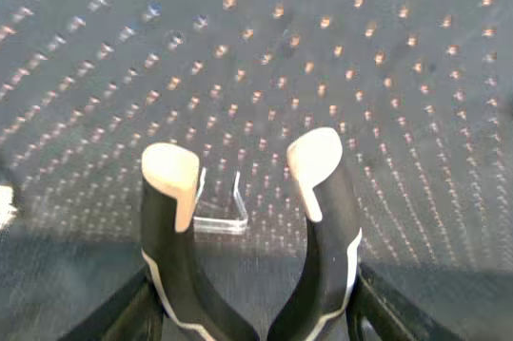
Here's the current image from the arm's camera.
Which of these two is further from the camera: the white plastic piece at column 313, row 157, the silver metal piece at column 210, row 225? The silver metal piece.
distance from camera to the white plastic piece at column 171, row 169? 73 mm.
